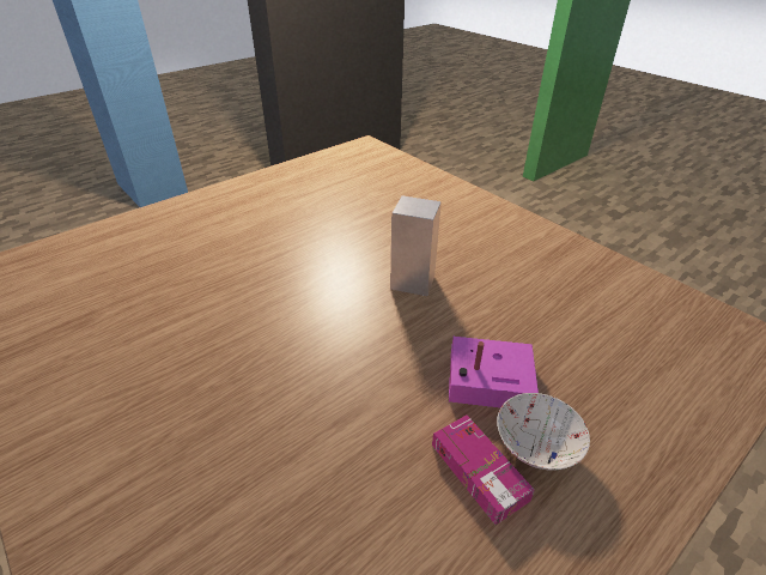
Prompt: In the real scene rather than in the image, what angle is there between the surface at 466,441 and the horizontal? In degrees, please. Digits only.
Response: 0

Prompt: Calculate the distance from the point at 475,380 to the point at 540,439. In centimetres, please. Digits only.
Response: 11

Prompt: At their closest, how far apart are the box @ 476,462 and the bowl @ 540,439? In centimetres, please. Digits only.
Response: 1

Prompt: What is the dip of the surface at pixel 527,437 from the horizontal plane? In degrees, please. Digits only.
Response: 0

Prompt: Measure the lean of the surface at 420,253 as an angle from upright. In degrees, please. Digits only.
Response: 0

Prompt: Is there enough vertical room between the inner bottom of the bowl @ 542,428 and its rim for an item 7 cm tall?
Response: No.

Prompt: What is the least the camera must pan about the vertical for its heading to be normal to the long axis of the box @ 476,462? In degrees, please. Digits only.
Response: 58

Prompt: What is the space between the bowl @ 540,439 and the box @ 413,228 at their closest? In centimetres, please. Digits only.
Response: 27

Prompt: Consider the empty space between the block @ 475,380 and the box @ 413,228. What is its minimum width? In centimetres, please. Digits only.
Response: 14

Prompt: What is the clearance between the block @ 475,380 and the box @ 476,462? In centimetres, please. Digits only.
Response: 4

